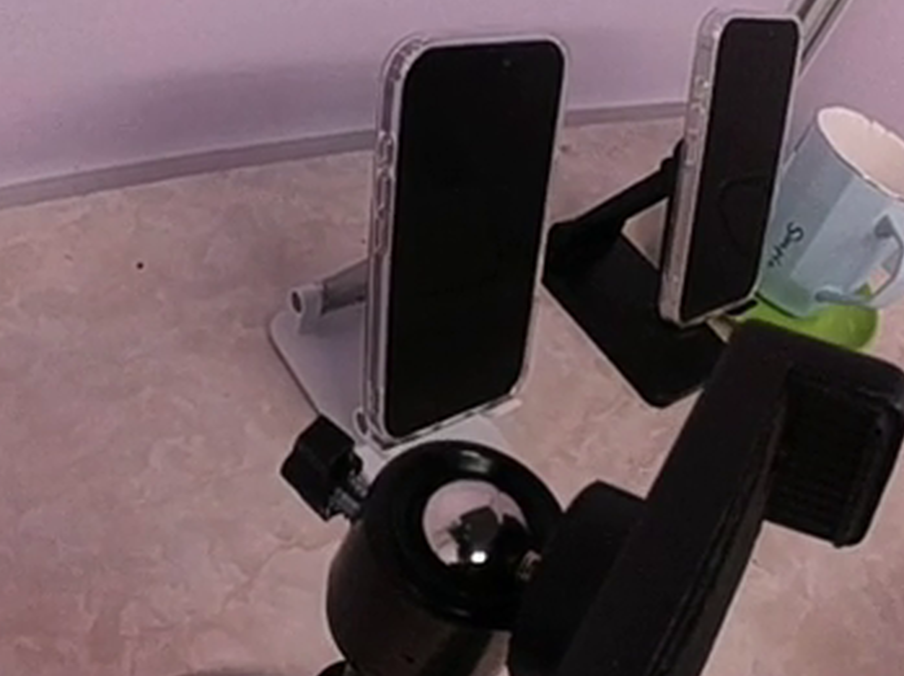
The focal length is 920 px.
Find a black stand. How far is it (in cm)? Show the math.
Position in the image: (607, 283)
Edges: (608, 200), (653, 405)
Apparent span = sqrt((653 - 608)^2 + (405 - 200)^2) = 210 px
Physical span ≈ 10.8 cm
Depth = focal length * physical span / apparent span = 920 * 10.8 / 210 = 47.3 cm
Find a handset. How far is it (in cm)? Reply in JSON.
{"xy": [744, 76], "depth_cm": 39.3}
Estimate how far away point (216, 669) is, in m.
0.281
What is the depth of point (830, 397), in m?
0.107
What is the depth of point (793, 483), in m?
0.117
